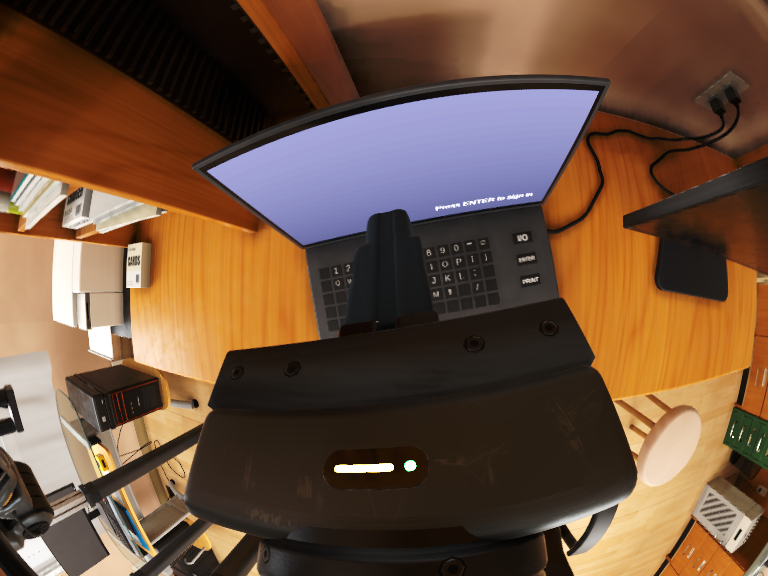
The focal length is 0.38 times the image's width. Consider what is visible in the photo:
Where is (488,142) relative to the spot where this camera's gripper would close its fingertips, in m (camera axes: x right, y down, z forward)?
(0.088, -0.101, 0.075)

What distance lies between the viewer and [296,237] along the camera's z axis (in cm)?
36.9

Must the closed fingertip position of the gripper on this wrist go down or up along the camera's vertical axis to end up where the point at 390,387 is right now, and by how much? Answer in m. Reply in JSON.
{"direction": "down", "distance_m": 0.048}

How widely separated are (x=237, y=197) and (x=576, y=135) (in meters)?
0.34

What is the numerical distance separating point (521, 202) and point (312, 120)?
284 mm

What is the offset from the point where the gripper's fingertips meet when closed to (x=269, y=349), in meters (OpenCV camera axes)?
(-0.036, 0.045, -0.077)

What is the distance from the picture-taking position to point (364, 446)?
48 mm

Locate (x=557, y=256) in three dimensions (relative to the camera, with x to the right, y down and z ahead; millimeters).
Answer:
(255, -46, 377)

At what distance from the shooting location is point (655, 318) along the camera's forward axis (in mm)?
342

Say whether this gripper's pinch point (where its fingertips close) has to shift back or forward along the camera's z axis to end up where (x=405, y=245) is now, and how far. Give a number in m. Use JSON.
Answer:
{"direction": "back", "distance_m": 0.038}

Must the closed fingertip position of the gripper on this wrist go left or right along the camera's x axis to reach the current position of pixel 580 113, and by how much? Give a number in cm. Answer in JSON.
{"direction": "right", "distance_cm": 16.5}

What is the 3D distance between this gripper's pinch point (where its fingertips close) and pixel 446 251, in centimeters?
25.0

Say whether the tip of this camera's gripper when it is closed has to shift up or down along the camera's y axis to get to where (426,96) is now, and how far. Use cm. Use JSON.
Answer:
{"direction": "up", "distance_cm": 10.6}

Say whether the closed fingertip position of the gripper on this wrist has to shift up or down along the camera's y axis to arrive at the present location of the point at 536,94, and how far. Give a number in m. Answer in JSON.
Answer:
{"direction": "up", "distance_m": 0.119}

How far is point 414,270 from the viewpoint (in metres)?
0.10

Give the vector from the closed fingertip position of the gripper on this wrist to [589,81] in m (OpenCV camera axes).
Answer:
(0.153, -0.130, -0.006)

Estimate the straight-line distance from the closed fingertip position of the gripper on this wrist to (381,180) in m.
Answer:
0.14

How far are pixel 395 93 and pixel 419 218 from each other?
20.5 centimetres

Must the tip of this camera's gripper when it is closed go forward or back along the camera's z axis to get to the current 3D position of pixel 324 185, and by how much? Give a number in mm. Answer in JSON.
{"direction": "forward", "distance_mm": 116}

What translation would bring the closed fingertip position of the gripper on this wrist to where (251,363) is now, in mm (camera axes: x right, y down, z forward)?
(-40, 48, -79)
